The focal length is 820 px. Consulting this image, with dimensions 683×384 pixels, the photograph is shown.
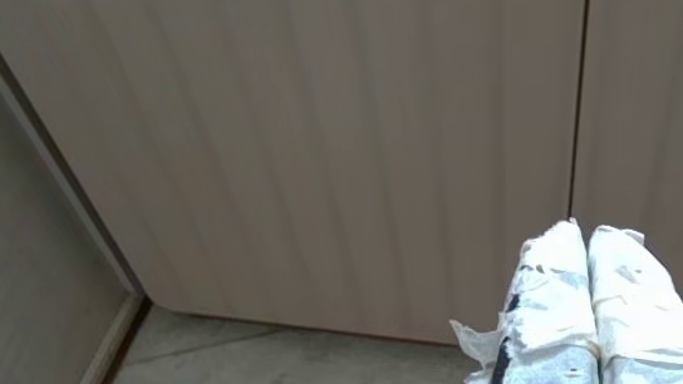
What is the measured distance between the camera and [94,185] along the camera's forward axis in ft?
2.513

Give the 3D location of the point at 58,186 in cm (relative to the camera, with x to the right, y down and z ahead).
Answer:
(-24.8, -0.1, 81.9)

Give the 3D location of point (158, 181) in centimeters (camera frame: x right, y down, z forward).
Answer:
(-14.7, -0.6, 73.9)

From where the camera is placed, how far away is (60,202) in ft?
2.704

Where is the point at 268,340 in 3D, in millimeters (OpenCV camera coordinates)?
(-77, 163, 918)

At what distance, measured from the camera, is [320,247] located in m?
0.751

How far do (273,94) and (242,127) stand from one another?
47mm

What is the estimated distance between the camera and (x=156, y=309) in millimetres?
976

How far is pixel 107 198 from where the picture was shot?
77.4cm

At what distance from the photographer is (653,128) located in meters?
0.543

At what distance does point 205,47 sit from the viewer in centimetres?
60.6

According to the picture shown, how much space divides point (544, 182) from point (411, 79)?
12.8 centimetres

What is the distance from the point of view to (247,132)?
66.2 centimetres

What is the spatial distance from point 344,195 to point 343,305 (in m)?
0.168

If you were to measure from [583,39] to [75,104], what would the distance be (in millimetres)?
389

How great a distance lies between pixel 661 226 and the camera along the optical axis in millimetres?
610
